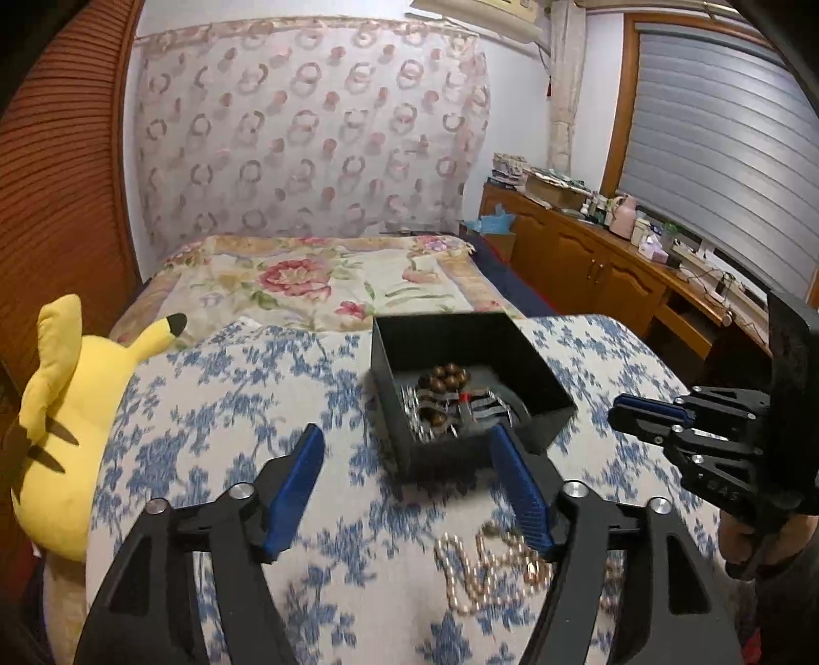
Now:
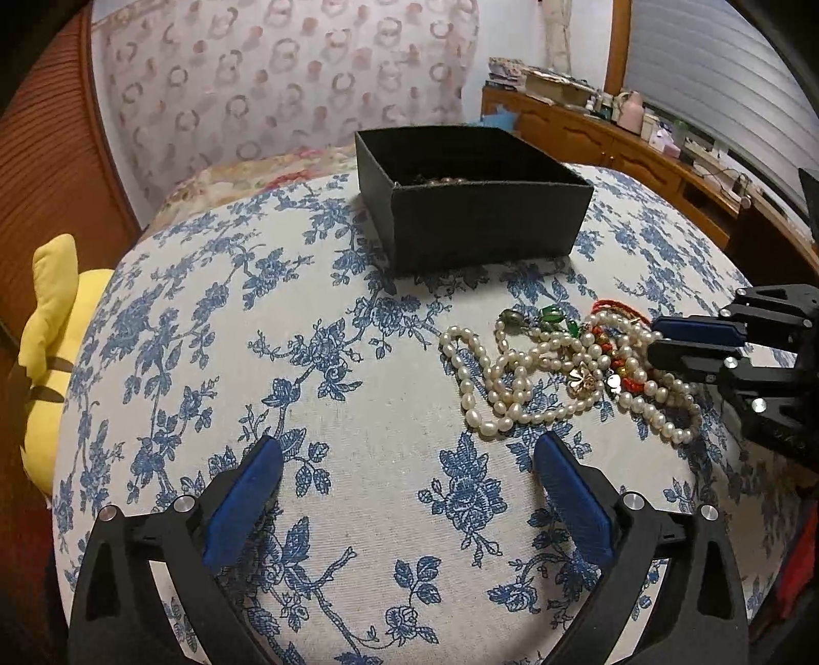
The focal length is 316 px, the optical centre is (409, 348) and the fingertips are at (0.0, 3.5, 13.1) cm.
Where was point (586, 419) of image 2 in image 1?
[535, 599]
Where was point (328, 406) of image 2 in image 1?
[352, 591]
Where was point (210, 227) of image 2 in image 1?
[227, 373]
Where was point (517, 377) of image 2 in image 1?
[488, 576]
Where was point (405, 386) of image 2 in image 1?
[408, 579]
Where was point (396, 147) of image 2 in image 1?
[407, 335]
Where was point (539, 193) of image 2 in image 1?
[526, 422]
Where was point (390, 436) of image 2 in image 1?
[396, 615]
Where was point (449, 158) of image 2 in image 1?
[451, 339]
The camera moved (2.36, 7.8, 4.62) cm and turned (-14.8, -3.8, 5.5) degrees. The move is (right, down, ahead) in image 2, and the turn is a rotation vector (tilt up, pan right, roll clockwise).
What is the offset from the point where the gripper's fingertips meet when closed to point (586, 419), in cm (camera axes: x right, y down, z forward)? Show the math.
Match in image 1: (535, 599)
Lens distortion: too large to triangulate
Estimated depth ≈ 12.3 cm
Right of the camera ≈ 8.0 cm
Down from the camera ≈ 3.2 cm
Offset = (right, down, depth) - fingertips = (8.0, 3.2, 12.3) - (0.0, 3.5, 13.1) = (8.0, -0.3, -0.8) cm
Would the fingertips close on that exact spot? no
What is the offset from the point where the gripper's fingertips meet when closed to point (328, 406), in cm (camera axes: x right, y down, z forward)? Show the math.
Match in image 1: (352, 591)
Lens distortion: too large to triangulate
Estimated depth ≈ 12.7 cm
Right of the camera ≈ -3.4 cm
Down from the camera ≈ 2.5 cm
Offset = (right, down, depth) - fingertips = (-3.4, 2.5, 12.7) - (0.0, 3.5, 13.1) = (-3.4, -1.0, -0.4) cm
Would the fingertips close on that exact spot? maybe
